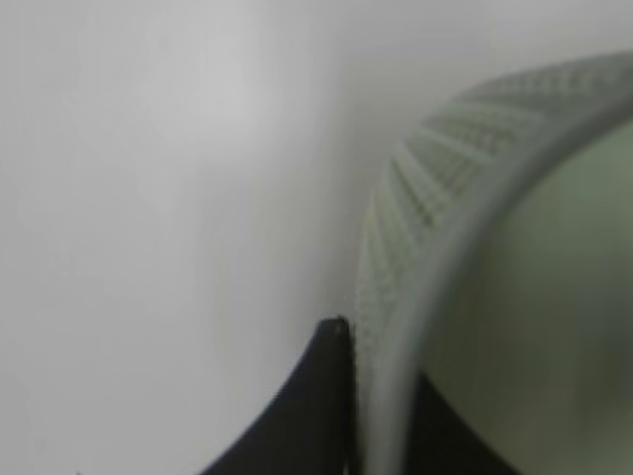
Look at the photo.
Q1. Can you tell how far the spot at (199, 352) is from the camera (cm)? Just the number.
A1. 26.4

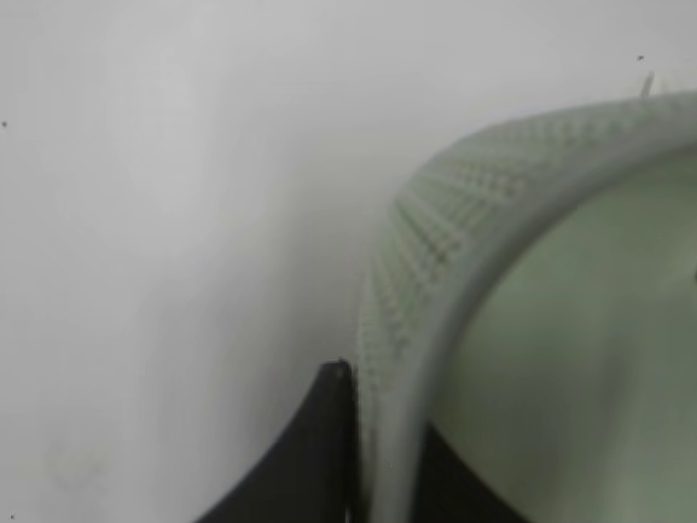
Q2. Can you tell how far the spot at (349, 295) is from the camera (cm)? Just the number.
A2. 23.2

